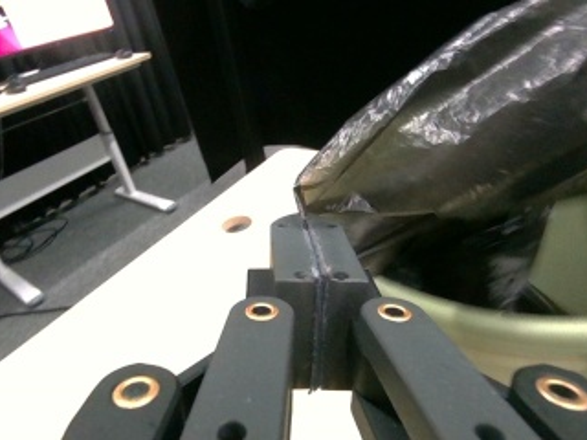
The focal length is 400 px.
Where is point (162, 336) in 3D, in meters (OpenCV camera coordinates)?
(-0.145, 0.129, 0.431)

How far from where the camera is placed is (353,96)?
1548mm

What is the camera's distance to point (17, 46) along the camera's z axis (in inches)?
62.48

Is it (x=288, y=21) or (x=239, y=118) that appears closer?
(x=288, y=21)

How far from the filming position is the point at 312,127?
1.732 meters

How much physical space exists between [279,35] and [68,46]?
114.4cm

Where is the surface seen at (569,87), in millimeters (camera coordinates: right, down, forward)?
(69, -34, 104)

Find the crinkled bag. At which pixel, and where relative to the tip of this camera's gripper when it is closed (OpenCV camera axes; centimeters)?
(485, 118), offset (5.0, -3.0, 0.0)

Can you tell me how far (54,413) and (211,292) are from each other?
0.653 ft

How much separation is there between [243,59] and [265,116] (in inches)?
10.61

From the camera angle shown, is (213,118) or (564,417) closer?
(564,417)

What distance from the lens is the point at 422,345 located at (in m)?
0.064

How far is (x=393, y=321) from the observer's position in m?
0.071

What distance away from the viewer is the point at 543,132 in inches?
4.29

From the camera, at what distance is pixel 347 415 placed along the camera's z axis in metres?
0.331

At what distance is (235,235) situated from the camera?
22.44 inches

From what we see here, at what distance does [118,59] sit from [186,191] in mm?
726

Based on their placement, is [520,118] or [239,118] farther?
[239,118]
